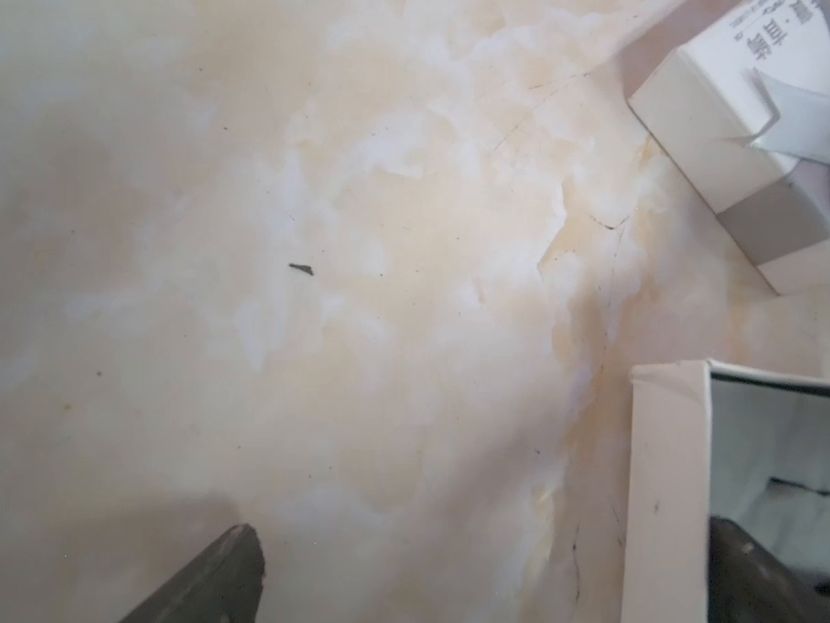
Q1. To aim at the box seen at x=662, y=621, must I shift up or down in what my camera sees?
A1. down

